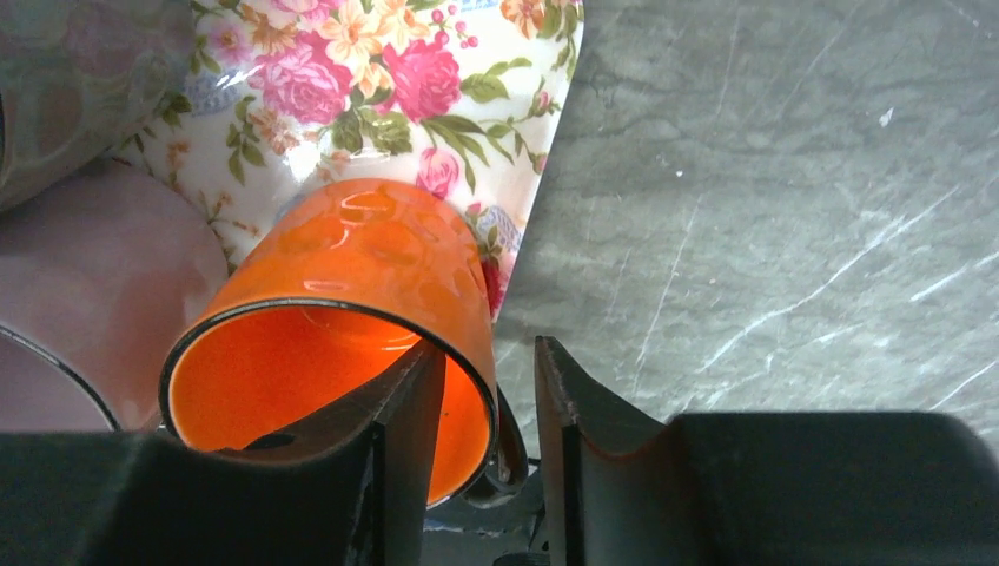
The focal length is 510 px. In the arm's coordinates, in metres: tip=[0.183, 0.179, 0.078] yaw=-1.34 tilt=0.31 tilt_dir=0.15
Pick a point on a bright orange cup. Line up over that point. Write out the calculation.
Bright orange cup: at (358, 282)
Going straight down, the gripper lands at: (489, 344)
Gap right in the picture ≈ -0.033 m
Gap up in the picture ≈ 0.024 m
Picture right, in the arm's axes = (cos(yaw), sin(yaw)) = (cos(-1.34), sin(-1.34)) = (0.229, -0.973)
Picture up, in the arm's axes = (-sin(yaw), cos(yaw)) = (0.973, 0.229)
Move = gap right × picture right + gap up × picture up = -0.033 × (0.229, -0.973) + 0.024 × (0.973, 0.229) = (0.016, 0.038) m
New position = tip + move = (0.183, 0.179) + (0.016, 0.038) = (0.199, 0.217) m
Distance to move = √(0.016² + 0.038²) = 0.041 m
Already lined up (within 0.02 m)? 0.041 ≥ 0.02, so no
